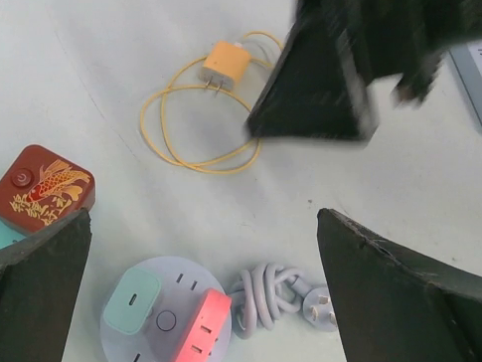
From the camera's point of view, which way should the gripper move to get away from the teal plug @ 131,299, left or right?
right

Does hugging the left side of the frame give more or less clearance from the teal plug @ 131,299 than hugging the right side?
less

